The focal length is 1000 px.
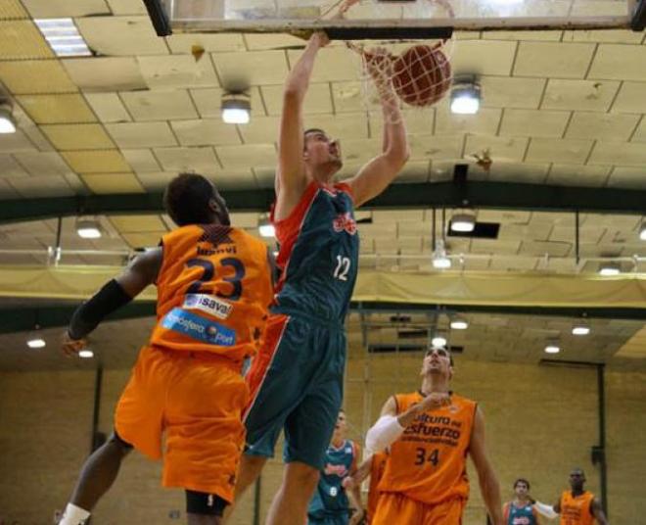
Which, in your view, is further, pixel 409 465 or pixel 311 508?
pixel 311 508

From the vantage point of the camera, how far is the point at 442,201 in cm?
1521

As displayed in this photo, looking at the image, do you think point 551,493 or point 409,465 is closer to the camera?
point 409,465

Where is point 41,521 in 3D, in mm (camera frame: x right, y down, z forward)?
(-7267, 6686, 25828)

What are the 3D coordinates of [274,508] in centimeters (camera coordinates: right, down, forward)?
(-21, 104, 424)

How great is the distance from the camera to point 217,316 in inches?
148

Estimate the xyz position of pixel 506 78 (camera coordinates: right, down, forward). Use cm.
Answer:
(213, -213, 1163)

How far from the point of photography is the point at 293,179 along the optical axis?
444 centimetres

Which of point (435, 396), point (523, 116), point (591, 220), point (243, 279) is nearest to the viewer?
point (243, 279)

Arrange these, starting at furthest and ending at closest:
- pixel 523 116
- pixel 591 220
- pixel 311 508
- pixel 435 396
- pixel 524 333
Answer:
pixel 524 333
pixel 591 220
pixel 523 116
pixel 311 508
pixel 435 396

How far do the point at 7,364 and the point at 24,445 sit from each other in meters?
2.20

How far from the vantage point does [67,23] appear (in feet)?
34.9

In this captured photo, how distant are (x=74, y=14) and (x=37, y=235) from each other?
26.1 feet

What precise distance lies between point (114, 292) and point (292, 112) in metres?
1.12

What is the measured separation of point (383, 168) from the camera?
4980 mm

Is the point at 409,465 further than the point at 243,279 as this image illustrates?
Yes

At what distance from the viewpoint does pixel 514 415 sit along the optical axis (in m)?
25.3

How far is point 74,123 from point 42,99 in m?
0.77

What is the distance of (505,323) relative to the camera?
71.4ft

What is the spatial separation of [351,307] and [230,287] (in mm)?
15096

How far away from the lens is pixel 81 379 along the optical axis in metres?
26.7

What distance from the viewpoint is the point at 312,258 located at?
14.4 ft

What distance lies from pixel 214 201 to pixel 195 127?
9.20m
